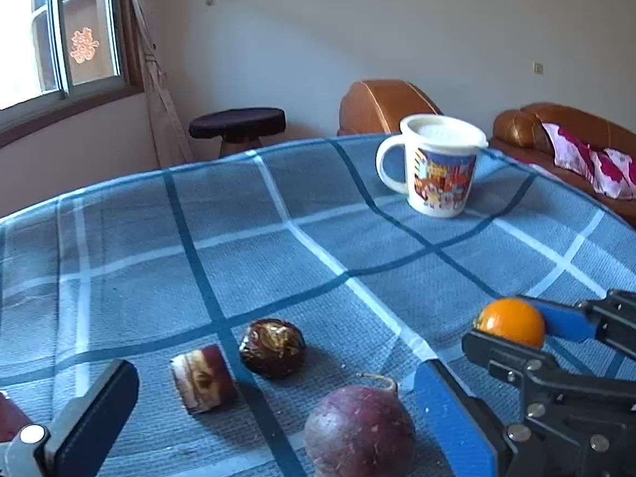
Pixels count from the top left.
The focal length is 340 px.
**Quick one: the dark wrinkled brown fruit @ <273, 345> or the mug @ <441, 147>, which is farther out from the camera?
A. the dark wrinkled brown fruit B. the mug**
B.

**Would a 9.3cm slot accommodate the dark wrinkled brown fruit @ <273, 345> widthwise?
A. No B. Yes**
B.

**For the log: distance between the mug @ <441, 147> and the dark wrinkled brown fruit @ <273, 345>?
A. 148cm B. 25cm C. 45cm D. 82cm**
B.

